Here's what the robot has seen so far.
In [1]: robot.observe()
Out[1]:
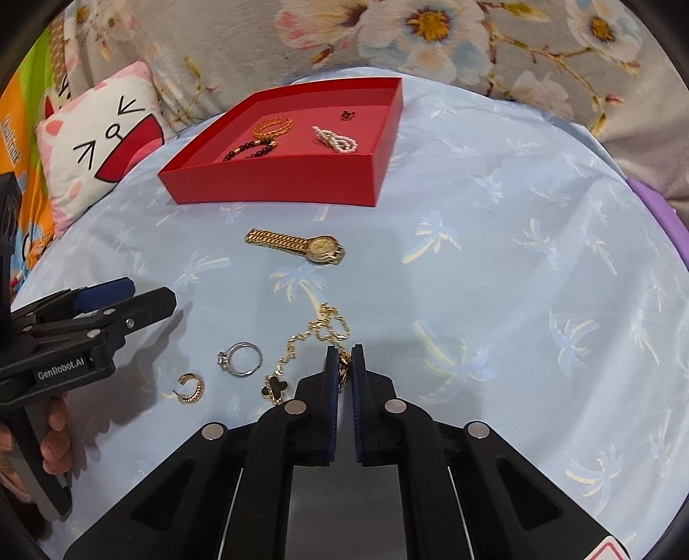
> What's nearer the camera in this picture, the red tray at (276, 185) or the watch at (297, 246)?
The watch
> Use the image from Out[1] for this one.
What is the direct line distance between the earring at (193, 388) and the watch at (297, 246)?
0.115m
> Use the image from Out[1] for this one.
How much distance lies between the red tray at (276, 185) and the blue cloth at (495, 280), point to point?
0.184m
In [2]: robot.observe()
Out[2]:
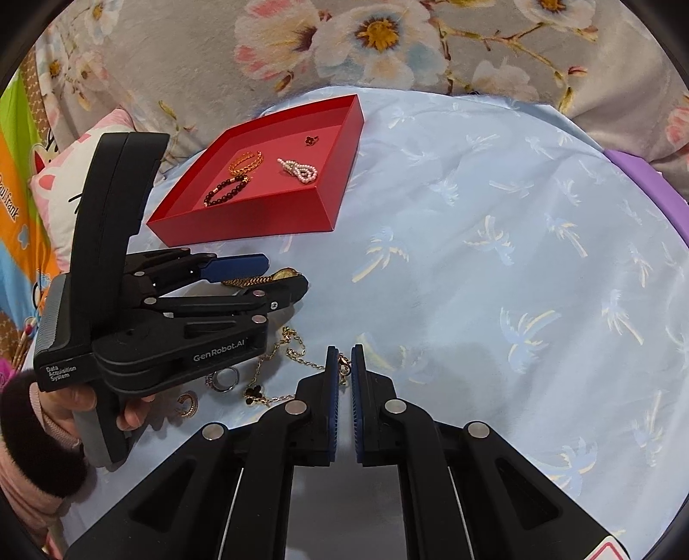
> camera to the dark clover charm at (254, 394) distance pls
0.147m
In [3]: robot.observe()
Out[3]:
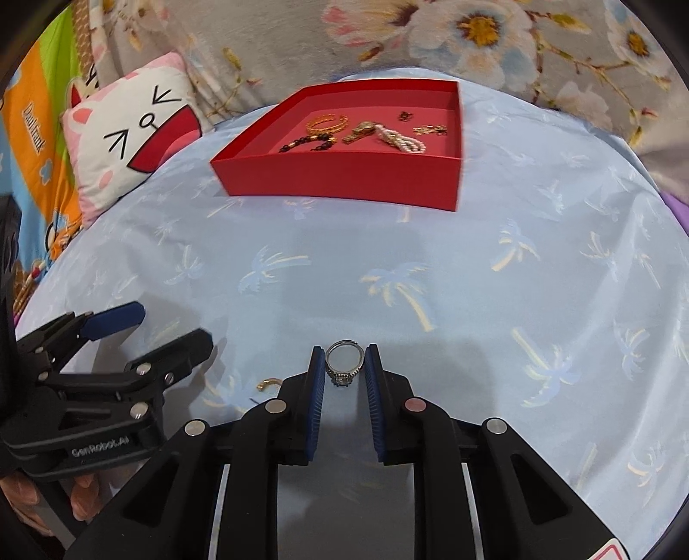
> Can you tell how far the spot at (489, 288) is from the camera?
0.145m
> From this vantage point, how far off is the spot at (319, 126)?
0.327m
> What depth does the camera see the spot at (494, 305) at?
0.137m
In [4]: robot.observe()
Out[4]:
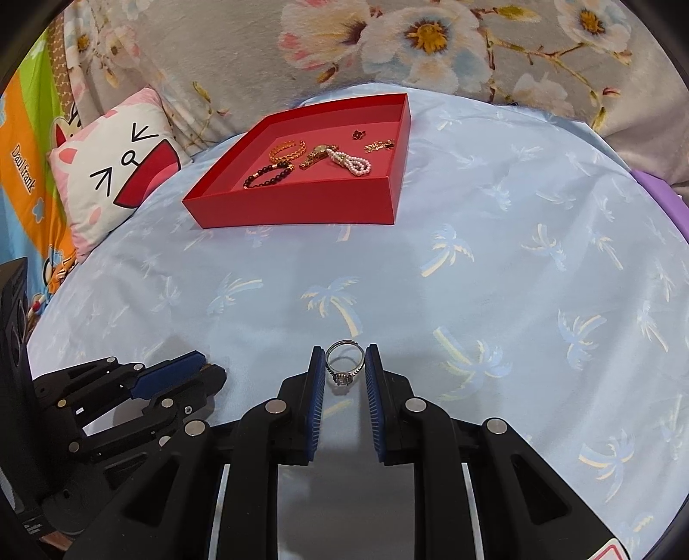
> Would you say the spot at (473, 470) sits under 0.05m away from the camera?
No
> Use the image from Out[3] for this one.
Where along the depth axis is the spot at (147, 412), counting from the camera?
0.063m
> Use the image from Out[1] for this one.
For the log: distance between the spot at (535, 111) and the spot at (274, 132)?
0.427m
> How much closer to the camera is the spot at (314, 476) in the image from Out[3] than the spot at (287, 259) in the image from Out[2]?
0.124m
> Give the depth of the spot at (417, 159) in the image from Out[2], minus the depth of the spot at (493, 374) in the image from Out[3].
0.162m
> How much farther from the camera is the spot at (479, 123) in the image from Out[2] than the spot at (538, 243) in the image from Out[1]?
0.111m
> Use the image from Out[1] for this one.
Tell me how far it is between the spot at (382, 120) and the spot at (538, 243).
0.246m
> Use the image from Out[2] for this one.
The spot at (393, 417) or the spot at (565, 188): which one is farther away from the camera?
The spot at (565, 188)
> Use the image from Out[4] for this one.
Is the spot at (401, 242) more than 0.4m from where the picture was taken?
No
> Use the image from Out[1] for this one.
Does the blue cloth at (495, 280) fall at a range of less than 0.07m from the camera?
No
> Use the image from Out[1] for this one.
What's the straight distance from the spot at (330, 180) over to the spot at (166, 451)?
0.212m
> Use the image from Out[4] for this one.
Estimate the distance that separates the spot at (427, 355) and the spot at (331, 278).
0.090m
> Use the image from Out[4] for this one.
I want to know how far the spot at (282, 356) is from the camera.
0.159m
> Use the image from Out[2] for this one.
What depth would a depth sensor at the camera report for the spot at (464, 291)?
0.162m
